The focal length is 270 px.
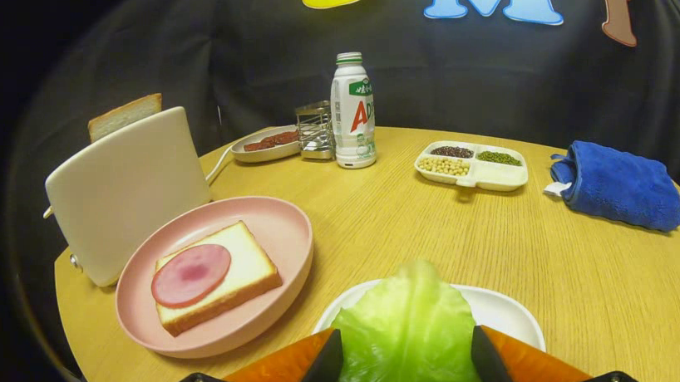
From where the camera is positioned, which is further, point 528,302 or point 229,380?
point 528,302

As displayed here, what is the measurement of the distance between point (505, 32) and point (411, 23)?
23.6 centimetres

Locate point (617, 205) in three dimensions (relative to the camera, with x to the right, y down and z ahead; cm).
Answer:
(32.6, 0.6, 19.0)

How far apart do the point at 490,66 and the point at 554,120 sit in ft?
0.711

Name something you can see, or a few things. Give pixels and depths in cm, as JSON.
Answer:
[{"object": "white bottle", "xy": [354, 113], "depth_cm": 37.9}, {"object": "lettuce leaf", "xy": [407, 372], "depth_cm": 10.0}, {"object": "small metal rack", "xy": [316, 130], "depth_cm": 46.2}, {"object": "blue towel", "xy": [621, 185], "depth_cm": 19.0}]

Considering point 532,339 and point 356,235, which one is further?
point 356,235

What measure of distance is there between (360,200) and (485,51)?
0.529 m

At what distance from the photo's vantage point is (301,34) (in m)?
0.688

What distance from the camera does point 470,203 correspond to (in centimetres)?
28.1

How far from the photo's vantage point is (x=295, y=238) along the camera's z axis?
0.799 feet

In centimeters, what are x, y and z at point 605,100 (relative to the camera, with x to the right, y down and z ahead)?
(59.8, -29.7, 36.1)

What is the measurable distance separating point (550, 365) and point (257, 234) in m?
0.272

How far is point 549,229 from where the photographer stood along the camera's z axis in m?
0.212

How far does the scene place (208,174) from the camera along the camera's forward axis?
1.717 feet

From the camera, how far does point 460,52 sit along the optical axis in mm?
520

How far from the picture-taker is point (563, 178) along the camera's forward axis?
277 mm

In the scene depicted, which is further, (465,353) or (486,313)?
(486,313)

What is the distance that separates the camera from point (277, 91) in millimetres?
816
